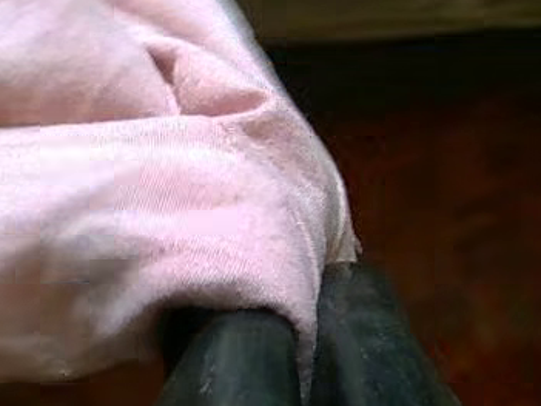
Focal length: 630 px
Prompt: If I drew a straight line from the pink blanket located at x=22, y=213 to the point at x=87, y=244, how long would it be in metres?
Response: 0.010 m

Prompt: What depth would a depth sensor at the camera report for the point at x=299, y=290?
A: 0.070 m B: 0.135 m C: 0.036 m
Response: A: 0.070 m

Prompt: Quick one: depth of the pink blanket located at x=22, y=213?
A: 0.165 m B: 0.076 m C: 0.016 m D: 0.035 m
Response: B: 0.076 m

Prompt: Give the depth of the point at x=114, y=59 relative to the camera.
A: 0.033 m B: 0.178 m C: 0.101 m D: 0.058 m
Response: C: 0.101 m

